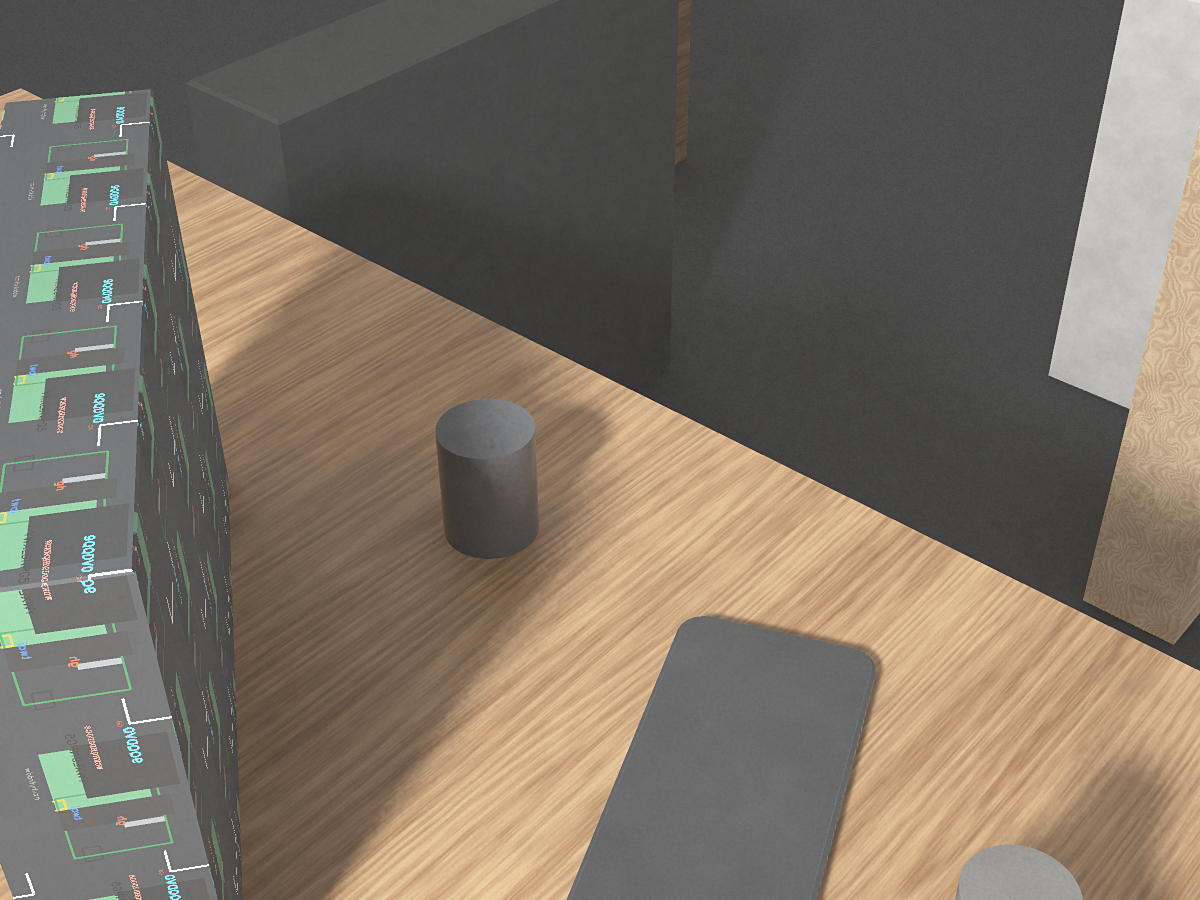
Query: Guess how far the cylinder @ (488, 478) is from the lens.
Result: The camera sees the cylinder @ (488, 478) at a depth of 630 mm.
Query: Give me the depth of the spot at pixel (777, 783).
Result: By my estimate, the spot at pixel (777, 783) is 550 mm from the camera.
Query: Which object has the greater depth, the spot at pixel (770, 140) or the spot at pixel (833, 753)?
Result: Of the spot at pixel (770, 140) and the spot at pixel (833, 753), the more remote from the camera is the spot at pixel (770, 140).
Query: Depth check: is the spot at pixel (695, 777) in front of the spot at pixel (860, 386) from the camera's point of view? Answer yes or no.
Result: yes
